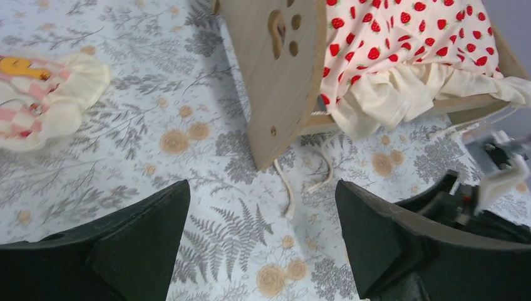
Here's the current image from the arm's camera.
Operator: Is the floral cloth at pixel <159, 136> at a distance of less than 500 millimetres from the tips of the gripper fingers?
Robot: yes
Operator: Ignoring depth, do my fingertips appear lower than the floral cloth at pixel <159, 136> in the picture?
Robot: yes
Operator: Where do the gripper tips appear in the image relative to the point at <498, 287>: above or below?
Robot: above
